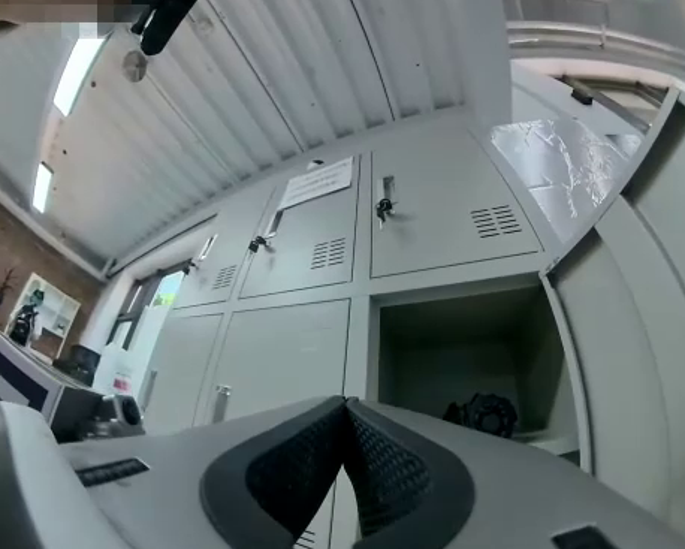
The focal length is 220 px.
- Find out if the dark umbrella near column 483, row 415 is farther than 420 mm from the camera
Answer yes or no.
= No.
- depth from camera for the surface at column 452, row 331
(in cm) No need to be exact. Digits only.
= 48
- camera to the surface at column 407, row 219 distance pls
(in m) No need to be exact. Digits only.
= 0.38
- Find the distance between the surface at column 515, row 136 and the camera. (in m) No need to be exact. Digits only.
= 0.50
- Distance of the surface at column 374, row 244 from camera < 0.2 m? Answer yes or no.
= No.
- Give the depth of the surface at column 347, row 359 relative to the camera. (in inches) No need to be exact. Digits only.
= 11
